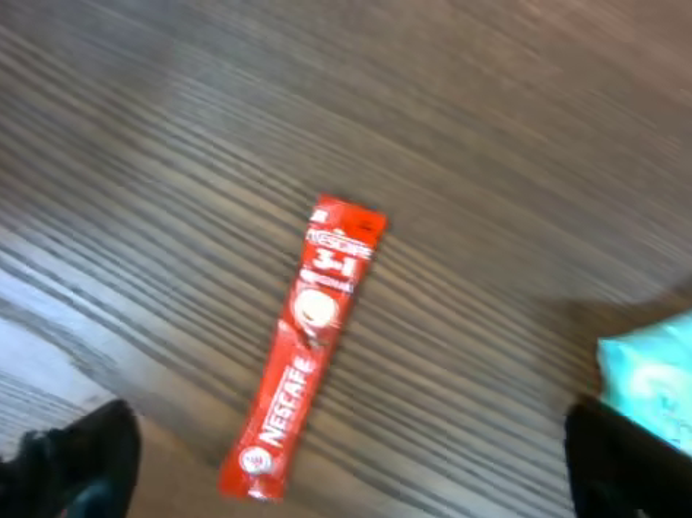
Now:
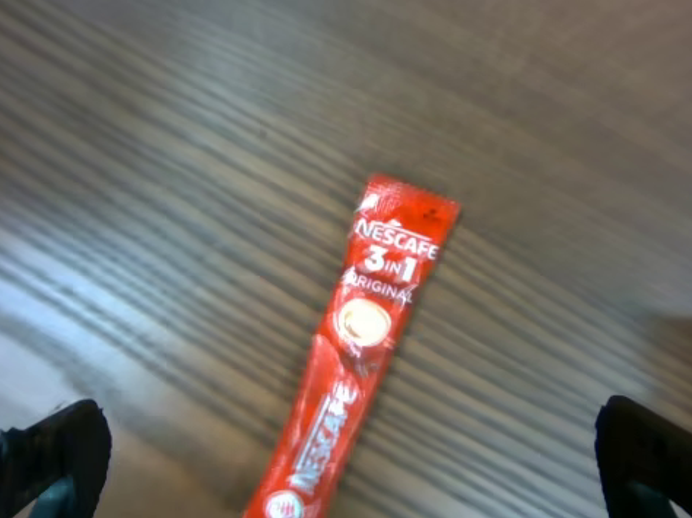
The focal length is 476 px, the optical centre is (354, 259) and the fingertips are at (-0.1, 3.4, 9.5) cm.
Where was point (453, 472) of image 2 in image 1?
[390, 427]
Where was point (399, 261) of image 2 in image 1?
[341, 261]
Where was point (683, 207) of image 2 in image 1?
[552, 218]
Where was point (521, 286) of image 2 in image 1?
[436, 279]
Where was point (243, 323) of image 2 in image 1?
[220, 311]
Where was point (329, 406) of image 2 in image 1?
[291, 377]
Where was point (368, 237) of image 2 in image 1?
[316, 242]
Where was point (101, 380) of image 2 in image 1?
[104, 362]
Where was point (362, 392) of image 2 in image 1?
[316, 365]
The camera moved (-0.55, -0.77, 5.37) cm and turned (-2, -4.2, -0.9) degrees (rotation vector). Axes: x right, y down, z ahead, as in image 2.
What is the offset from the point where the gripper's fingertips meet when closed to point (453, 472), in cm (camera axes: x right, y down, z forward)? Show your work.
In image 1: (390, 427)
Lens distortion: small
Without the rotation = (390, 427) rotated by (2, 4.2, 0.9) degrees = (422, 411)
Shift in y = 411 - 472 = -61 px
Pixels from centre = 411 - 259 = 152 px
Depth = (focal length · move down - pixels from centre · move ahead) / shift = (476 · (-0.77) - 152 · 5.37) / (-61) = (-366.52 - 816.24) / (-61) = -1182.76 / (-61) = 19.4 cm
Right of the camera = (x - centre x) · depth / focal length = (453 - 354) · 19.4 / 476 = 4.0 cm
Down from the camera = (y - centre y) · depth / focal length = (472 - 259) · 19.4 / 476 = 8.7 cm
Offset = (right, down, depth) - fingertips = (4.0, 8.7, 19.4) - (-0.1, 3.4, 9.5) = (4.1, 5.3, 9.9) cm
Between the fingers? no
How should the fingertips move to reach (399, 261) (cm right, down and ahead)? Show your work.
In image 1: (341, 261)
Lens distortion: small
Without the rotation = (341, 261) rotated by (2, 4.2, 0.9) degrees = (376, 244)
Shift in x = 376 - 399 = -23 px
Pixels from centre = 376 - 354 = 22 px
Depth = (focal length · move right - pixels from centre · move ahead) / shift = (476 · (-0.55) - 22 · 5.37) / (-23) = (-261.8 - 118.14) / (-23) = -379.94 / (-23) = 16.5 cm
Right of the camera = (x - centre x) · depth / focal length = (399 - 354) · 16.5 / 476 = 1.6 cm
Down from the camera = (y - centre y) · depth / focal length = (261 - 259) · 16.5 / 476 = 0.1 cm
Offset = (right, down, depth) - fingertips = (1.6, 0.1, 16.5) - (-0.1, 3.4, 9.5) = (1.7, -3.3, 7.0) cm
Between the fingers? no
